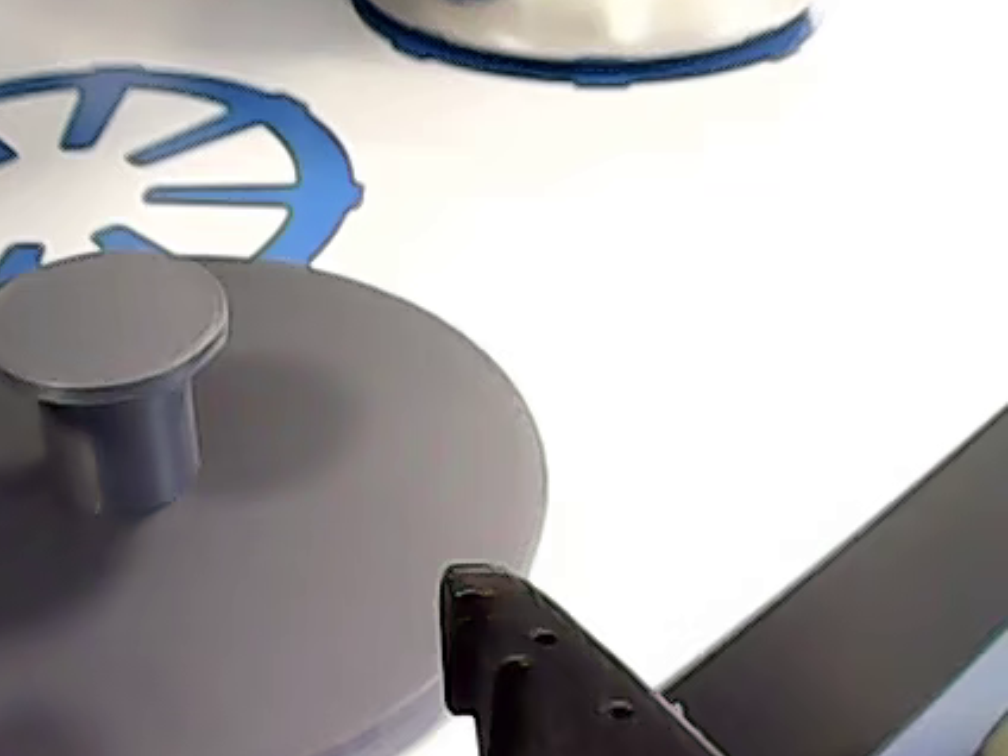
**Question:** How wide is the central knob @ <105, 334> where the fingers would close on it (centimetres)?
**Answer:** 2.2 cm

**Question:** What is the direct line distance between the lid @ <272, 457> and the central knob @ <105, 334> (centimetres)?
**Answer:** 2.7 cm

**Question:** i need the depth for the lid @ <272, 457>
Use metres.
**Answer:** 0.176 m

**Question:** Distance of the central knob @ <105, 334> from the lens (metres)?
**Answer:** 0.161 m

